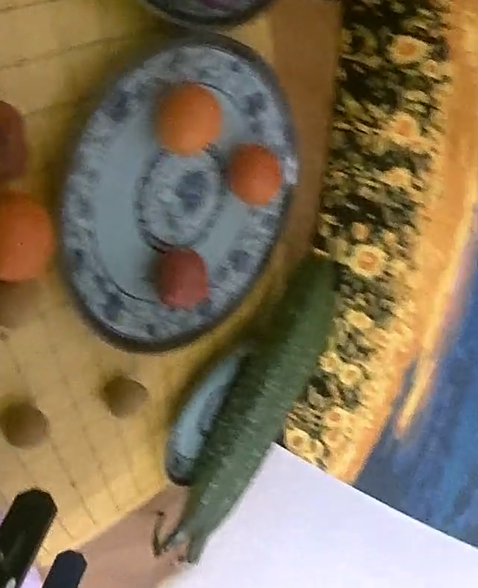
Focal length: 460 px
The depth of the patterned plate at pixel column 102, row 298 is 0.22 meters.
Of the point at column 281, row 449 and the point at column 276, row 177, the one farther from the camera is the point at column 281, row 449.
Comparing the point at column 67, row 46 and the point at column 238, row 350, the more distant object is the point at column 238, row 350.
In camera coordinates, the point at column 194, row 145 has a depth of 0.21 meters.
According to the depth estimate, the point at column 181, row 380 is 0.33 meters from the camera.
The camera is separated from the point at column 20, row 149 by 0.15 meters.
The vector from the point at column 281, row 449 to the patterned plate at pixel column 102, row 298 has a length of 0.33 meters.
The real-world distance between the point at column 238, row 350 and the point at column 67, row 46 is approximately 0.24 meters.
